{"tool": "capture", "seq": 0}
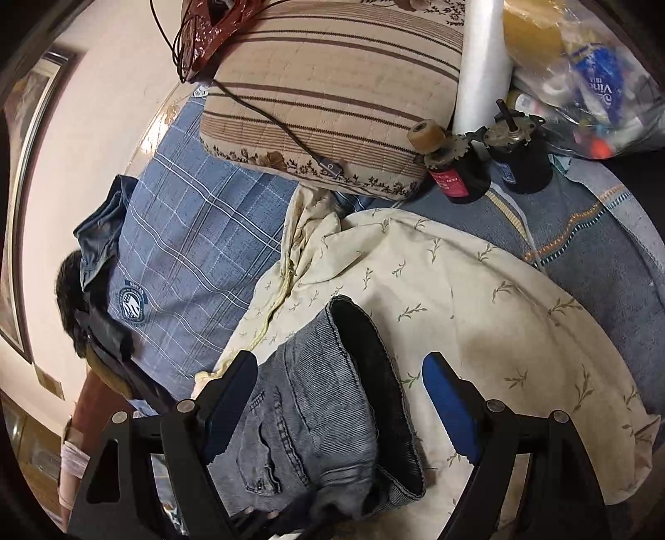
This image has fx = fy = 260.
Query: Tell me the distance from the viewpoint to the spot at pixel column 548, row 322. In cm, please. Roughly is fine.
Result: Maybe 11 centimeters.
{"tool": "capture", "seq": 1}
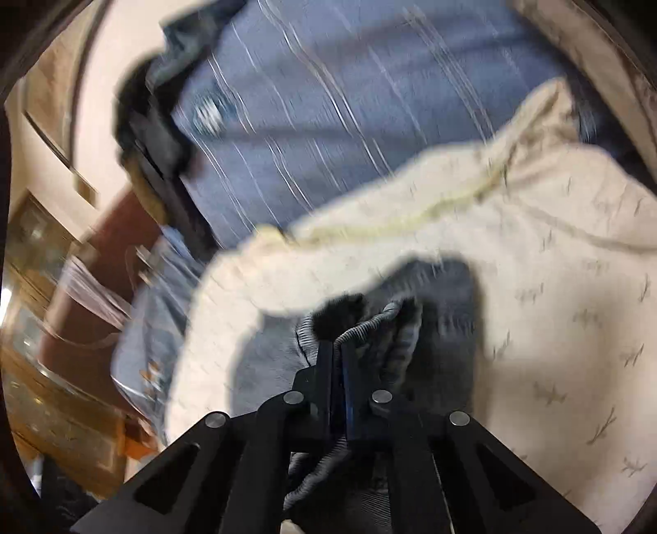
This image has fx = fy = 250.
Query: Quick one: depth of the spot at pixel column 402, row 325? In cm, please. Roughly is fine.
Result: Close to 16 centimeters.
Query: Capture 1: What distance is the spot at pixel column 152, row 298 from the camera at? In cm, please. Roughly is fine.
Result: Close to 63 centimeters.
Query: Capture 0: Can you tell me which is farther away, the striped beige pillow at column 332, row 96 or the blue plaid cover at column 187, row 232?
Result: The blue plaid cover, it's more distant.
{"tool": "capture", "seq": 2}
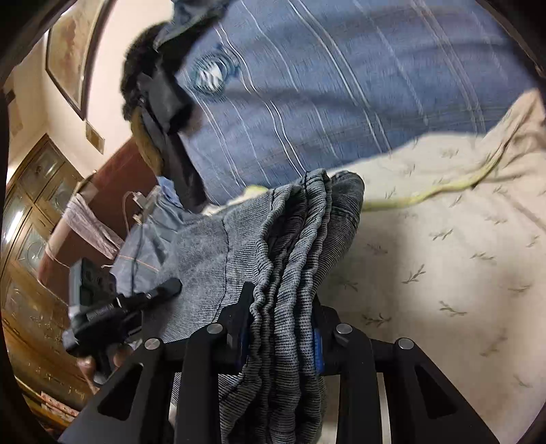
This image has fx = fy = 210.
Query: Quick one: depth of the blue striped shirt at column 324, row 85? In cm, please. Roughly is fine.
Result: The camera is 25 centimeters from the blue striped shirt at column 324, row 85.
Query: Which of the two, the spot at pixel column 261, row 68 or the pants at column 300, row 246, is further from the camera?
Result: The spot at pixel column 261, row 68 is further away.
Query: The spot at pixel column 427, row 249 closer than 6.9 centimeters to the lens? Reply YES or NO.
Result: NO
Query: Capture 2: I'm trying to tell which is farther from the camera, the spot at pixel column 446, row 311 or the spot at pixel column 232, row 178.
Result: The spot at pixel column 232, row 178.
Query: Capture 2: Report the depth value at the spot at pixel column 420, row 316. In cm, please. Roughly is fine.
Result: Close to 13 centimeters.
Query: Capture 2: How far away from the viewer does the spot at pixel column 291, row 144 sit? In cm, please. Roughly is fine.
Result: That's 34 centimeters.
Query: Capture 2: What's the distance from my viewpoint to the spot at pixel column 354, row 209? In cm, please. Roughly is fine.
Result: Looks like 14 centimeters.
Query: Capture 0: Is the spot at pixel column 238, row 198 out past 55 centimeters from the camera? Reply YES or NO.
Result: NO
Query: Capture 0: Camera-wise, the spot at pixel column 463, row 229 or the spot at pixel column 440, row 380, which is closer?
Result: Looks like the spot at pixel column 440, row 380.
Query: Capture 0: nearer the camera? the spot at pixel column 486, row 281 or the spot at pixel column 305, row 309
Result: That's the spot at pixel column 486, row 281.
